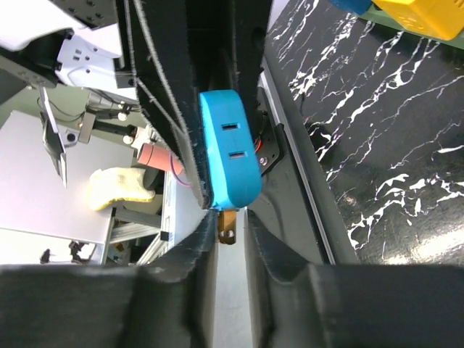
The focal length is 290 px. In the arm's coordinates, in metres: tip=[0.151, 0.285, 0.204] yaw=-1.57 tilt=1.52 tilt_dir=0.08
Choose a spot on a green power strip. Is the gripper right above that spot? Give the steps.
Green power strip: at (374, 14)
Where the gripper would land: (231, 214)
Gap right in the image ≈ 0.068 m
Gap up in the image ≈ 0.277 m
Image right, in the arm's axes = (cos(yaw), sin(yaw)) = (cos(-1.57), sin(-1.57)) = (0.001, -1.000)
Image up, in the arm's axes = (-sin(yaw), cos(yaw)) = (1.000, 0.001)
Move = gap right × image right + gap up × image up = 0.068 × (0.001, -1.000) + 0.277 × (1.000, 0.001) = (0.277, -0.068) m
Goal = tip + move = (0.151, 0.285) + (0.277, -0.068) = (0.428, 0.217) m
Distance to move = √(0.277² + (-0.068)²) = 0.285 m
Lined up (within 0.02 m)? 0.285 ≥ 0.02, so no
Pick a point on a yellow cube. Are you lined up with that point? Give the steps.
Yellow cube: at (436, 18)
Where the gripper would land: (231, 214)
Gap right in the image ≈ 0.108 m
Gap up in the image ≈ 0.160 m
Image right, in the arm's axes = (cos(yaw), sin(yaw)) = (cos(-1.57), sin(-1.57)) = (0.001, -1.000)
Image up, in the arm's axes = (-sin(yaw), cos(yaw)) = (1.000, 0.001)
Move = gap right × image right + gap up × image up = 0.108 × (0.001, -1.000) + 0.160 × (1.000, 0.001) = (0.160, -0.108) m
Goal = tip + move = (0.151, 0.285) + (0.160, -0.108) = (0.311, 0.177) m
Distance to move = √(0.160² + (-0.108)²) = 0.193 m
Lined up (within 0.02 m)? 0.193 ≥ 0.02, so no
